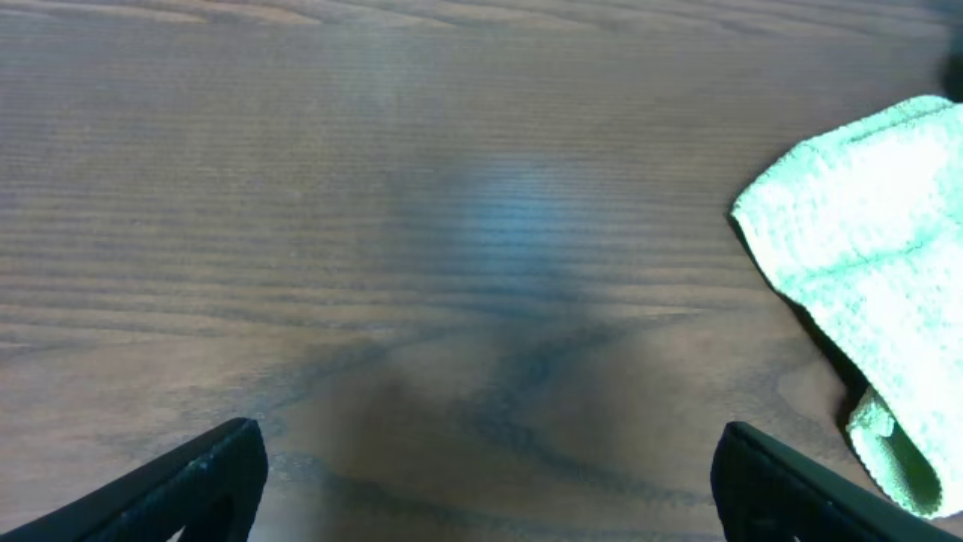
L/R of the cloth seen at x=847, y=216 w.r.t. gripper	right
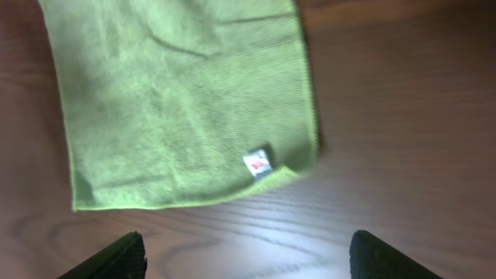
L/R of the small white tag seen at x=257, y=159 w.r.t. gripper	right
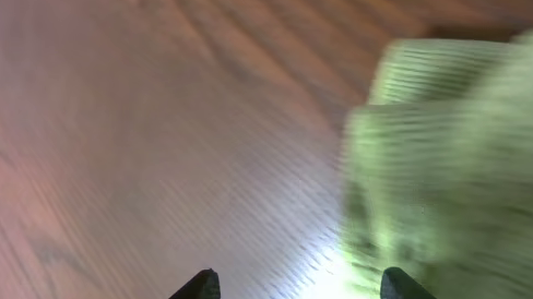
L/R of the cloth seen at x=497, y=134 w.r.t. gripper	right
